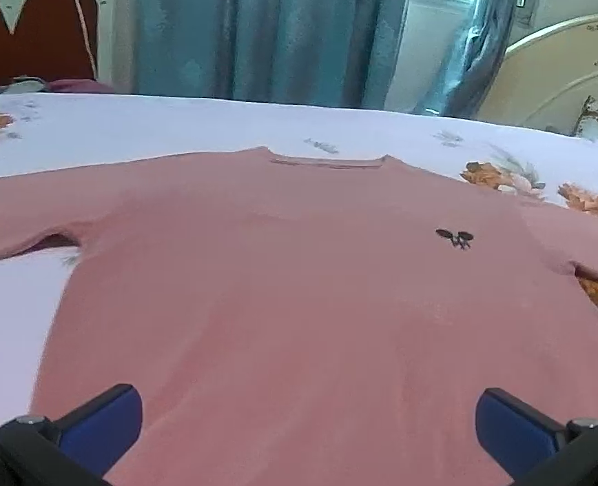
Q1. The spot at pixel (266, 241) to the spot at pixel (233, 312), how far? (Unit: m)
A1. 0.115m

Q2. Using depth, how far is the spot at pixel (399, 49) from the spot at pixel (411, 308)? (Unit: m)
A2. 1.314m

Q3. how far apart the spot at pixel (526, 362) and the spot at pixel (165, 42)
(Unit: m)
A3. 1.505m

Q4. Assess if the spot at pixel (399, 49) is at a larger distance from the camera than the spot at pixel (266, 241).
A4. yes

